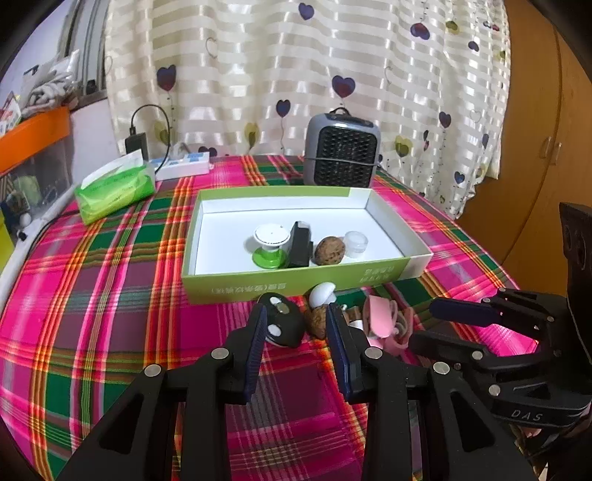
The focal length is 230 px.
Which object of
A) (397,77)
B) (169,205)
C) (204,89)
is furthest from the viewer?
(397,77)

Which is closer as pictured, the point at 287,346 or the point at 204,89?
the point at 287,346

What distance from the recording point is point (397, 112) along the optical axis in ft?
1.770

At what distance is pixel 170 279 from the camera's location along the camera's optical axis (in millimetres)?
189

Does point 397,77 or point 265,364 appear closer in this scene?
point 265,364

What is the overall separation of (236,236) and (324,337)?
14.7cm

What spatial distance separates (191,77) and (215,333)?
48.3 centimetres

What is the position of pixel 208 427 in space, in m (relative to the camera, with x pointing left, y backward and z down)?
(0.023, -0.044, 0.047)

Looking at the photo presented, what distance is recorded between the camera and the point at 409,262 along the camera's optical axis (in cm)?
20.6

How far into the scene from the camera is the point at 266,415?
4.53 inches

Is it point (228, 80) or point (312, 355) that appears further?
point (228, 80)

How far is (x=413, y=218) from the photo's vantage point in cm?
34.8

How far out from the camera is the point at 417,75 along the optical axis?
448 mm

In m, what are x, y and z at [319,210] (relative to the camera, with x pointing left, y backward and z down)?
(-0.032, -0.313, -0.056)

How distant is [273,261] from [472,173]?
0.898m

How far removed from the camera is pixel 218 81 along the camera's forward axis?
37.2 cm

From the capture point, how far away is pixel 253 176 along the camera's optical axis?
40.1 cm

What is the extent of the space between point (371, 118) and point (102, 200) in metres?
0.631

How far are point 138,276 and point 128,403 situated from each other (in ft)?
0.571

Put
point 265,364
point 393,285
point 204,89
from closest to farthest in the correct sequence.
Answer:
point 265,364
point 393,285
point 204,89

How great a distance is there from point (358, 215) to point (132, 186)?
343 millimetres

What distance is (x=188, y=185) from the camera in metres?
0.343

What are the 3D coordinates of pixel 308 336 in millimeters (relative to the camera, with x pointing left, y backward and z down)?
(-9, -165, 65)
